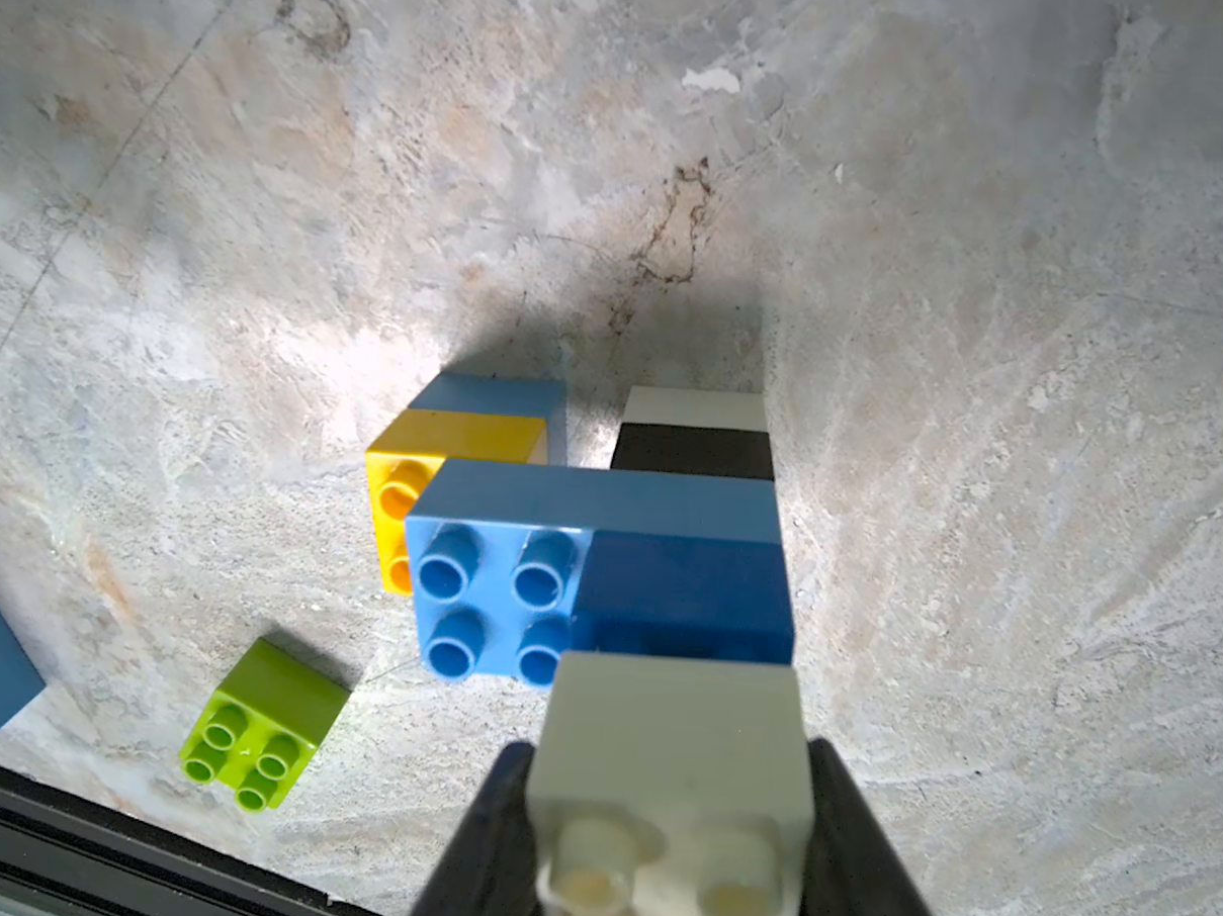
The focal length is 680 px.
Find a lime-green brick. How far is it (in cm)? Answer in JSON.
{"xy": [264, 725], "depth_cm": 19.5}
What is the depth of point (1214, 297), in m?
0.157
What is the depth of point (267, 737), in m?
0.197
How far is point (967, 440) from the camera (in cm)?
17.3
